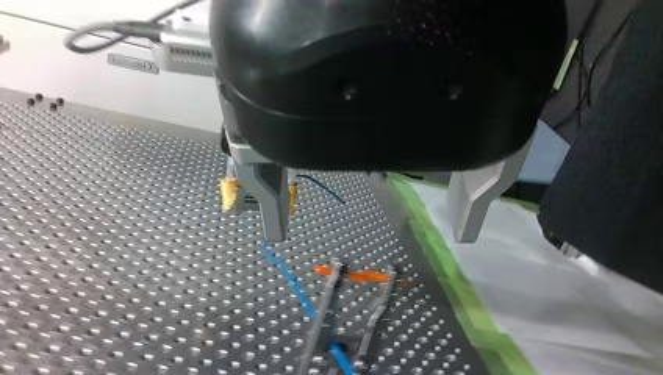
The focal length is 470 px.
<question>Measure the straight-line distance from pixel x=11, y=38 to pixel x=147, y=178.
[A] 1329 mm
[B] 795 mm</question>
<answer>B</answer>
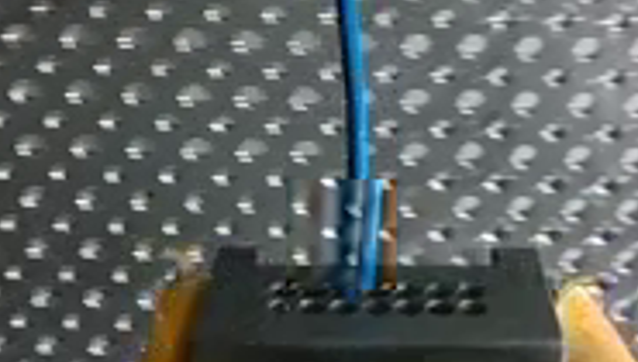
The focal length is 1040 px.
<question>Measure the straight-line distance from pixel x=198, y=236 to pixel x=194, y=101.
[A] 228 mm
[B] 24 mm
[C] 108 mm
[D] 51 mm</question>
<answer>D</answer>
